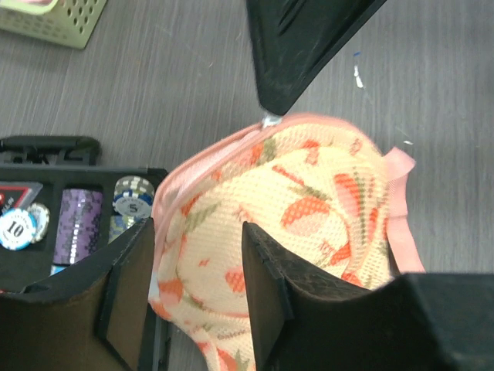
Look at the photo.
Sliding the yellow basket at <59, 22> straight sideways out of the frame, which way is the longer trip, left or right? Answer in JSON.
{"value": "right"}
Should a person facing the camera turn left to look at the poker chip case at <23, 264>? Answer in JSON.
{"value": "no"}
